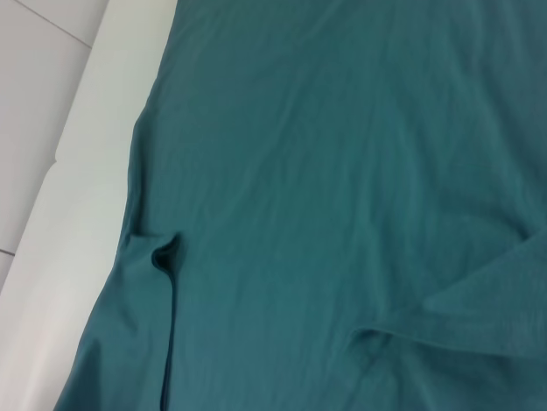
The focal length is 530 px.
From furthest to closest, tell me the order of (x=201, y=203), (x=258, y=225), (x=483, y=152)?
(x=201, y=203) > (x=258, y=225) > (x=483, y=152)

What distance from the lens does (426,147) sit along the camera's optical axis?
0.350 metres

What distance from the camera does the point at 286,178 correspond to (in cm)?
43.8

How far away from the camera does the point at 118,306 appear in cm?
52.1

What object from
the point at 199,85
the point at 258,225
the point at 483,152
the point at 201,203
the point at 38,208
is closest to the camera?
the point at 483,152

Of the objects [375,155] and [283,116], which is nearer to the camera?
[375,155]

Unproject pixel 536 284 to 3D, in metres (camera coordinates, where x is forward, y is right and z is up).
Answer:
(0.266, 0.131, -0.039)

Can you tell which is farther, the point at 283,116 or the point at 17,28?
the point at 17,28

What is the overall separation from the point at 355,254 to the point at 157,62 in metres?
0.476

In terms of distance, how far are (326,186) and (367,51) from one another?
120 millimetres

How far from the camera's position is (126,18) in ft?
2.863

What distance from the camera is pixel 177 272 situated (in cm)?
49.5

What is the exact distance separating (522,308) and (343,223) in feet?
0.452

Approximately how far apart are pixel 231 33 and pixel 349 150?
275 mm

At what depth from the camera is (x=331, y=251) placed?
0.373 metres

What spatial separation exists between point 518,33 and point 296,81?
19.7cm

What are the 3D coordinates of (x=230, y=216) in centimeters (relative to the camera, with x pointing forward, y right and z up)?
(47.2, -3.8, -0.9)

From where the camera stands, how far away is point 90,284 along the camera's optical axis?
610mm

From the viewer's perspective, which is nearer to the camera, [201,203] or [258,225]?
[258,225]

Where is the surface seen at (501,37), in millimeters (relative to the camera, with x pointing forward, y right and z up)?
(346, 147, 109)

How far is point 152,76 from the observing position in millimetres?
714

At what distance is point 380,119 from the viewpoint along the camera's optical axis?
0.391m

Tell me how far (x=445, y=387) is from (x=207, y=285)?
23.0 cm
